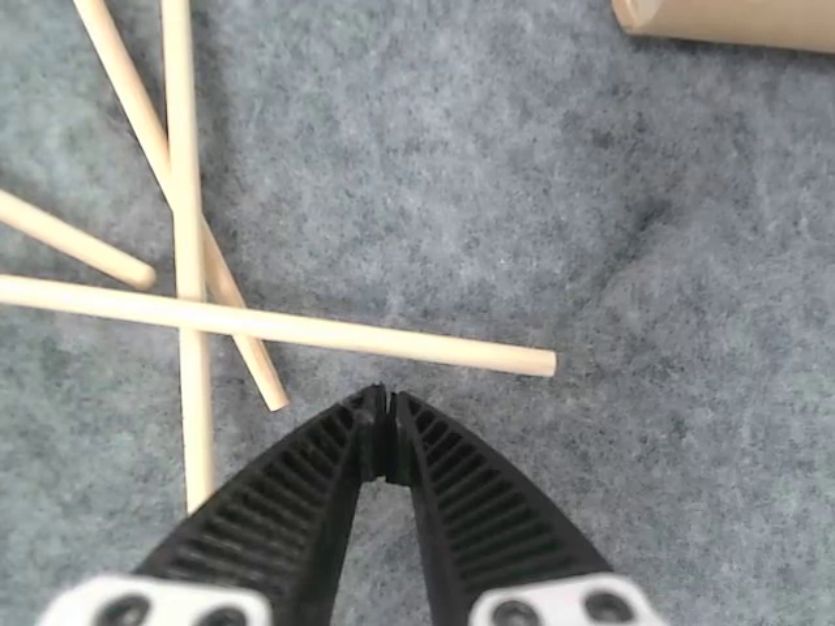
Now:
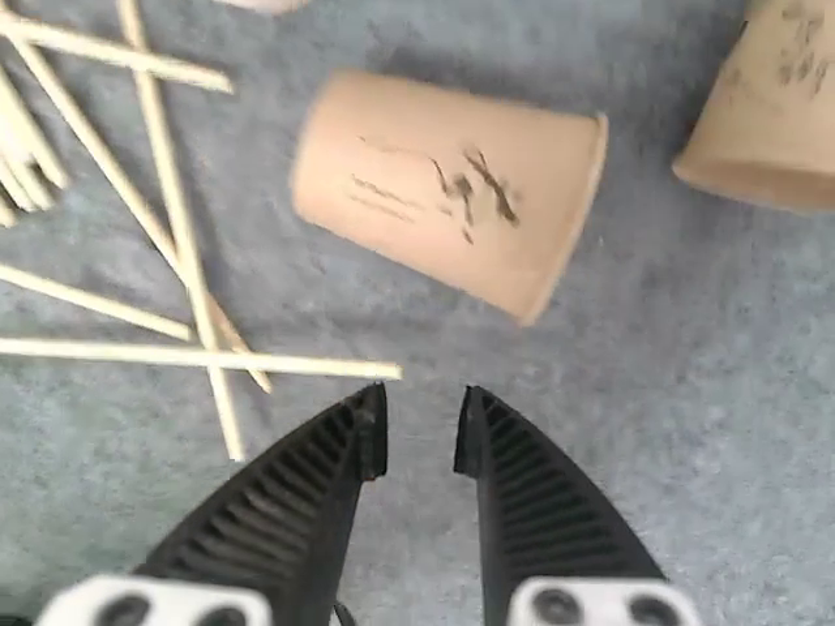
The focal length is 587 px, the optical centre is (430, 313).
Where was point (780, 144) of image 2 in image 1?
out of view
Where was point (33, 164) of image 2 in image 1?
out of view
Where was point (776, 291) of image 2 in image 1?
out of view
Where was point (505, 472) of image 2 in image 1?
on the gripper
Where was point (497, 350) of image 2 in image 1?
[654, 379]
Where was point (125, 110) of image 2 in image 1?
out of view
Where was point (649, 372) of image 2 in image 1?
out of view
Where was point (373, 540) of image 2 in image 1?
out of view
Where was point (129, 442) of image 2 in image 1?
out of view
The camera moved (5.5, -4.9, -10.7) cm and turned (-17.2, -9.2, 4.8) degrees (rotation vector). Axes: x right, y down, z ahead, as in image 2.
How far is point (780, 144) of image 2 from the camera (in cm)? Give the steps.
In image 1: out of view, so can't triangulate
Estimated depth ≈ 17.4 cm
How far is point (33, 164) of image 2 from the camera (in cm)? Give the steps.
In image 1: out of view, so can't triangulate
Estimated depth ≈ 22.0 cm
